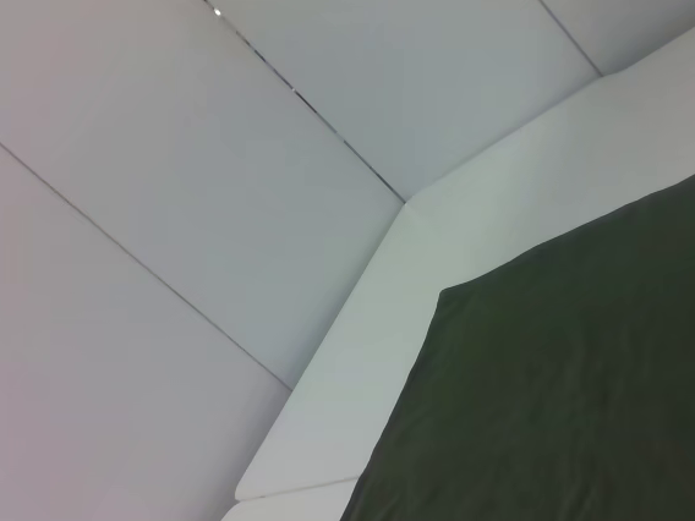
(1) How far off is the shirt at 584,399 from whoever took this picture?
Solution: 0.512 metres
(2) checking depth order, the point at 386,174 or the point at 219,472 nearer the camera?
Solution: the point at 219,472
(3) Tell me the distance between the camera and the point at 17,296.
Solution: 0.858 metres
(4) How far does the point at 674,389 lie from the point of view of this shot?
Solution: 0.452 metres
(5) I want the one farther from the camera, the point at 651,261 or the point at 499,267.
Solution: the point at 499,267
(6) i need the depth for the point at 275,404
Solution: 1.008 metres
